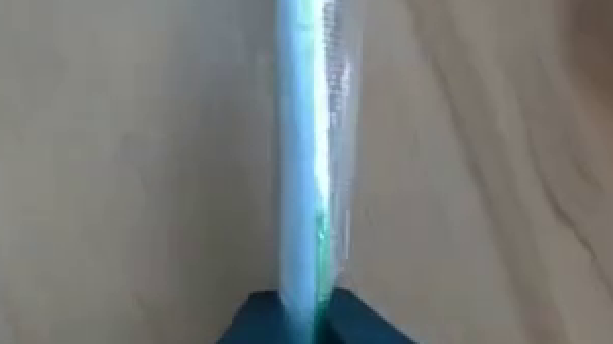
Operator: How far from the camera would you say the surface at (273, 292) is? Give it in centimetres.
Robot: around 10.5 cm
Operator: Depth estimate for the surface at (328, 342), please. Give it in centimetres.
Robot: around 8.7 cm
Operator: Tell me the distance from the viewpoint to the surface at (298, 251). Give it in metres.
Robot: around 0.101 m
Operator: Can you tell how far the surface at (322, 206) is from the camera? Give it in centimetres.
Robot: around 10.3 cm
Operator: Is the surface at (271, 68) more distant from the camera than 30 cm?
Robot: nope
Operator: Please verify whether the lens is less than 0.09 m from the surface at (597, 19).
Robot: nope
